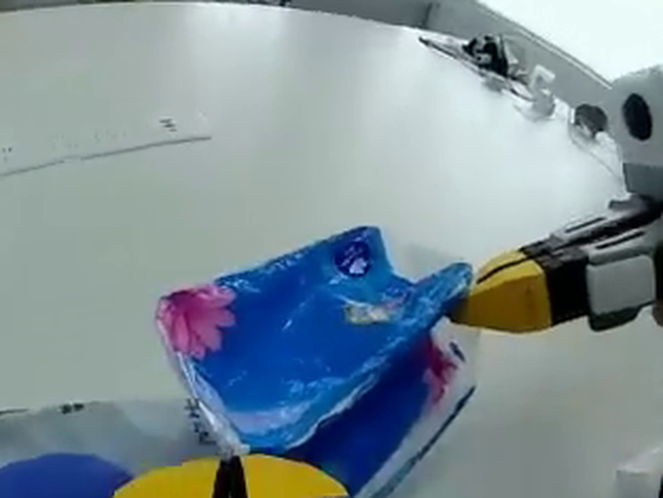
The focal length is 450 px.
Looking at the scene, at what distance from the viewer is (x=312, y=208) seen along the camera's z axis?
409 mm

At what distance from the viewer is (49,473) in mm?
159

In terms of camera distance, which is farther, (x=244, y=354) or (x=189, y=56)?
(x=189, y=56)

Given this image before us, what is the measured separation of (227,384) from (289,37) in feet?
2.79

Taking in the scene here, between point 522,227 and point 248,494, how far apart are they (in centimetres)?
53.0

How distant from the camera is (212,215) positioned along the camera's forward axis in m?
0.36

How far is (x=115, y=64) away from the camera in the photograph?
0.53 meters

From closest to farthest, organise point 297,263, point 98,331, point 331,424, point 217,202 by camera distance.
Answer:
point 331,424 < point 297,263 < point 98,331 < point 217,202

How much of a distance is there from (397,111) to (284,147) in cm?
28.3

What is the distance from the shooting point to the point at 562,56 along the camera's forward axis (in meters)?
1.87

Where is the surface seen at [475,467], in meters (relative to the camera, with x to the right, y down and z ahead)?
(0.103, 0.142, 0.264)

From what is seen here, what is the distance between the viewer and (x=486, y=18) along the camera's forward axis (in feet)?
6.87

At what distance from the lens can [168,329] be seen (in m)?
0.13

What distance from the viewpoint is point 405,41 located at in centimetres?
118.8

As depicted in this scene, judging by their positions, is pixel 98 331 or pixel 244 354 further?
pixel 98 331

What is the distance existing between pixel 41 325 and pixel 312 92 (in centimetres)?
51.3

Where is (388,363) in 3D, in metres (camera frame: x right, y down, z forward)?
(0.021, 0.039, 0.153)

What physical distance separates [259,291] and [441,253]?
29.6 cm

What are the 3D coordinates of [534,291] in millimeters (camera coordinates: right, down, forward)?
(90, 17, 180)

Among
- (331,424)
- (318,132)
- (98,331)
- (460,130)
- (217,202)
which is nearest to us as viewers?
(331,424)

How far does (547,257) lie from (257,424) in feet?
0.49

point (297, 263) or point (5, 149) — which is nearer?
point (297, 263)

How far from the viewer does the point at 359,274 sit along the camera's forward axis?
0.20 meters
